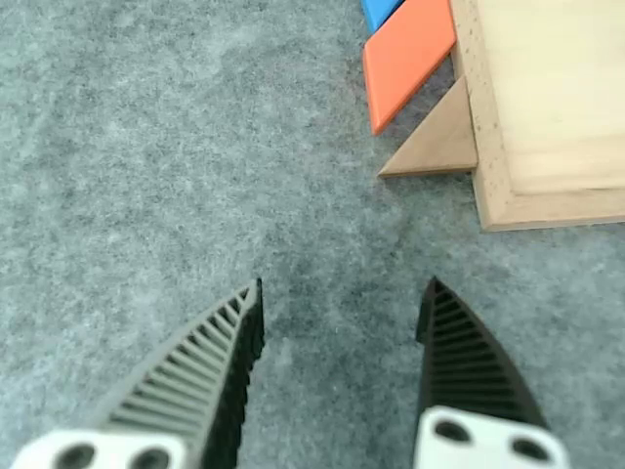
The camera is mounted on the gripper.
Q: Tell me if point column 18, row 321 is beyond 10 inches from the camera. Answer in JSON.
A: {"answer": false}
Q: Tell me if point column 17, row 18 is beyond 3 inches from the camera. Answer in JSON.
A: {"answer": true}
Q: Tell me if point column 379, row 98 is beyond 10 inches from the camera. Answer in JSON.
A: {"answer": false}
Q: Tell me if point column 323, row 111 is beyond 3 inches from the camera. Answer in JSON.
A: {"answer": true}
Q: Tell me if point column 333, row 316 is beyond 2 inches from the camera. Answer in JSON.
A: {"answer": true}
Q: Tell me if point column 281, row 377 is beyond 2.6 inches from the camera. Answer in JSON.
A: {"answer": true}
